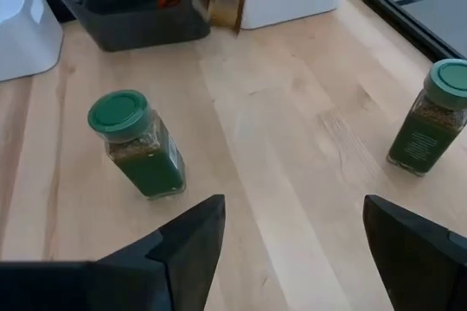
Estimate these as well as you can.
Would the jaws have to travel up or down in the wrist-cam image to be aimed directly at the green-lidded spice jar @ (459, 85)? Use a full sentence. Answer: Going by the hand-eye camera, the hand must shift toward the green-lidded spice jar @ (459, 85) up.
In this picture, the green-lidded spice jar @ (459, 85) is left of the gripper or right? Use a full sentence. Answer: Relative to the end effector, the green-lidded spice jar @ (459, 85) falls on the right.
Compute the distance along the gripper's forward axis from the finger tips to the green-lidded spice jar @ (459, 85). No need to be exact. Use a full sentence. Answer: Counting only the direction the gripper points, the green-lidded spice jar @ (459, 85) is ahead of the jaw tips by 0.11 m.
